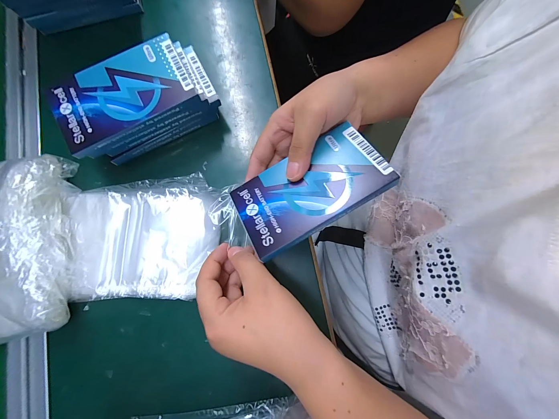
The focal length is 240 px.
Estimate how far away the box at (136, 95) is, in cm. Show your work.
Endpoints: (61, 132), (184, 66)
Real size ≈ 13.9 cm
Size in the image = √((184 − 61)² + (132 − 66)²) = 140 px
Depth = focal length × real size / size in the image = 240 × 13.9 / 140 = 23.8 cm
